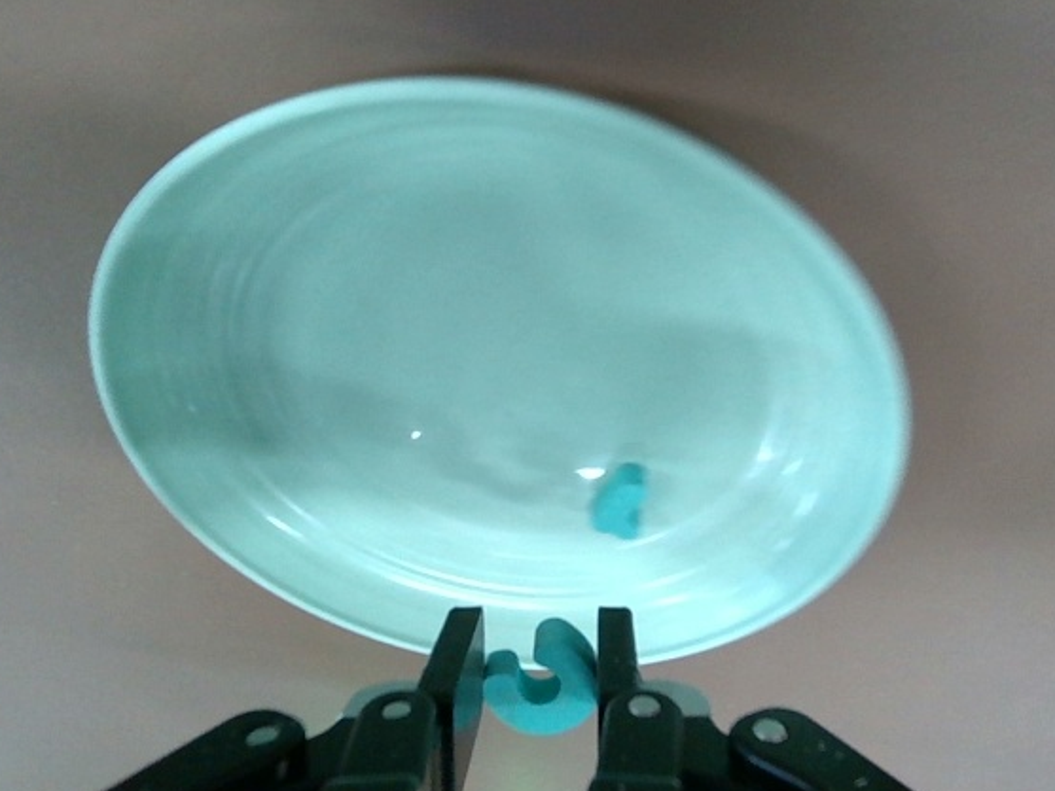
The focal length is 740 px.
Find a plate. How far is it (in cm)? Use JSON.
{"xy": [446, 343], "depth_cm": 19.0}
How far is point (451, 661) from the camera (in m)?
0.136
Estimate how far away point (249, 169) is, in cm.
14.8
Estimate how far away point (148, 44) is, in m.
0.148
